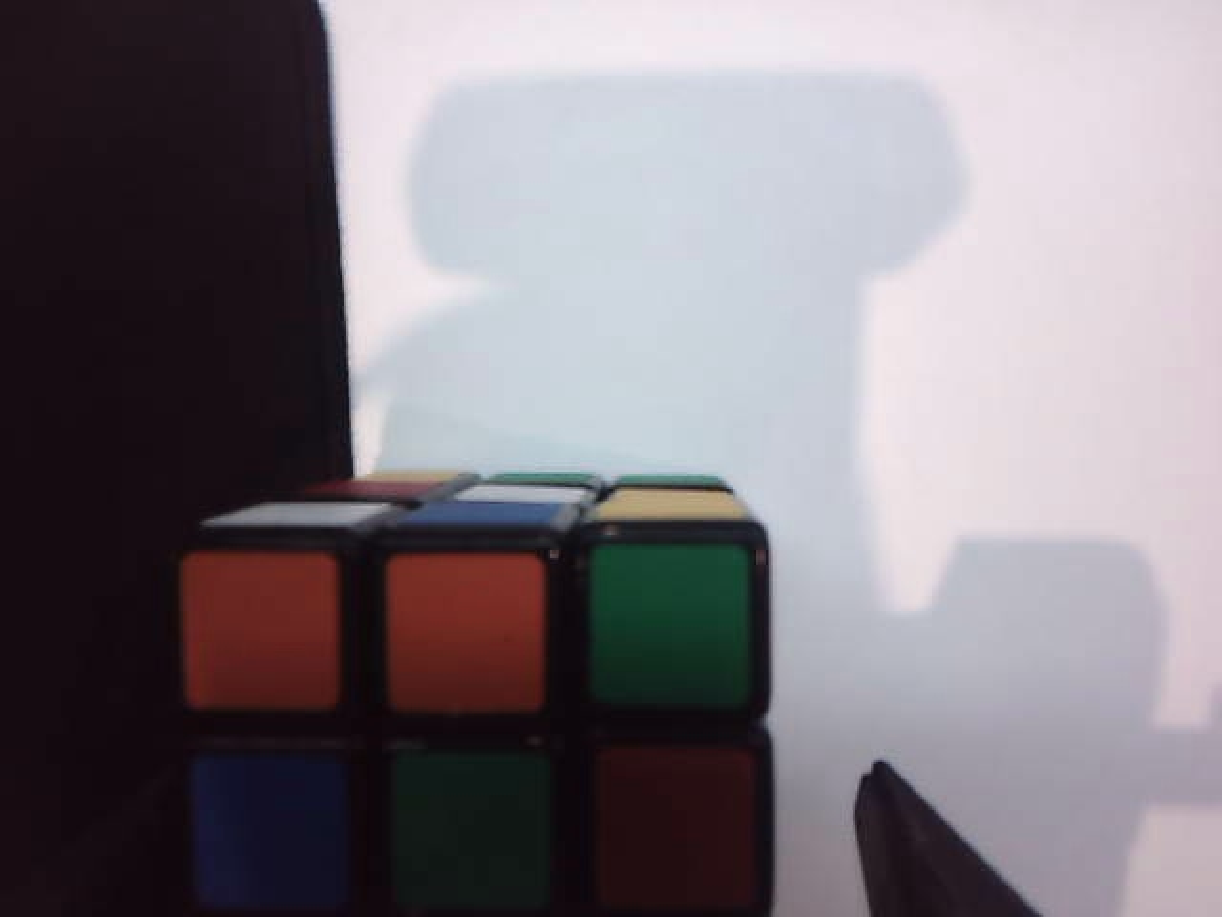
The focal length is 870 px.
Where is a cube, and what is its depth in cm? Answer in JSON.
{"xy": [673, 562], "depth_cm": 8.2}
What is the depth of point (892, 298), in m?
0.135
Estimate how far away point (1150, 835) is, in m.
0.139
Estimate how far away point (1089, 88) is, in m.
0.132
